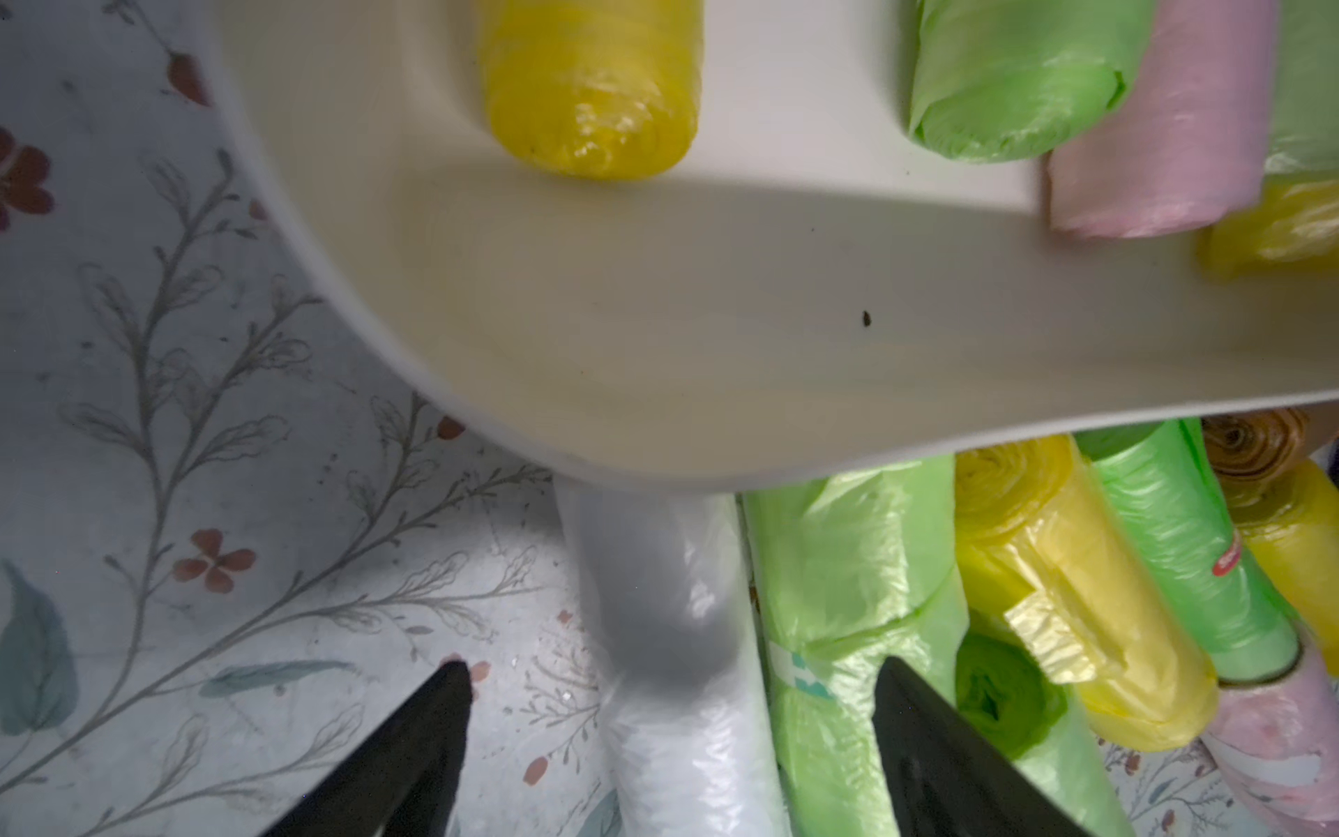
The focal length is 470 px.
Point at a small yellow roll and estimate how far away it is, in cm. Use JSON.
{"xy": [593, 68], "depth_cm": 8.0}
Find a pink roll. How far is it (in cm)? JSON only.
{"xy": [1164, 167], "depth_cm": 13.5}
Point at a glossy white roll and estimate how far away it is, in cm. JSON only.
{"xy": [657, 550], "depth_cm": 9.5}
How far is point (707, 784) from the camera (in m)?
0.105
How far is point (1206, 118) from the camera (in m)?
0.130
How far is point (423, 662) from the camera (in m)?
0.123
